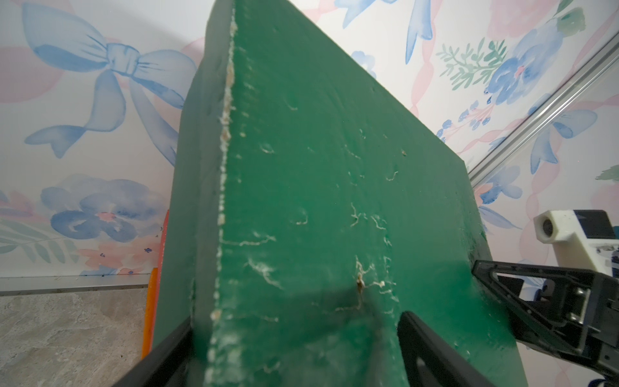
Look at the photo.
The spot at (456, 211) appears at a camera distance of 21.6 centimeters.
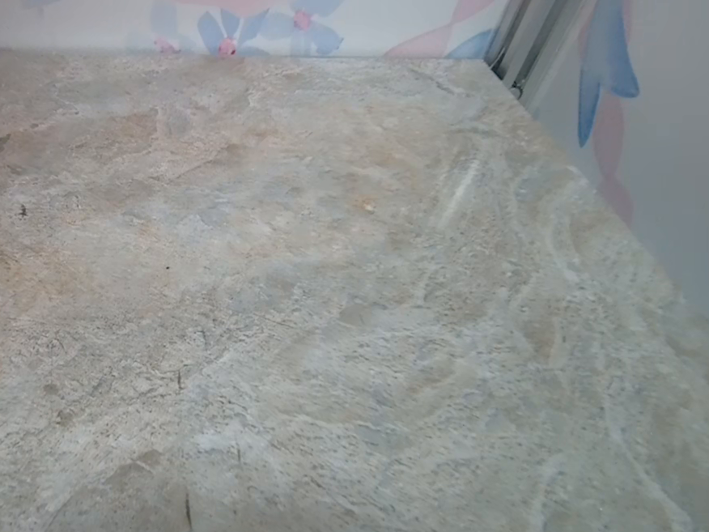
The spot at (240, 92) appears at a camera distance of 36.0 centimeters.
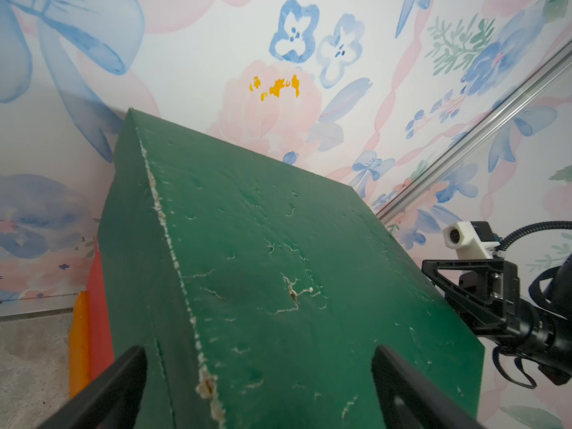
The spot at (523, 41) appears at a camera distance of 48.8 centimeters.
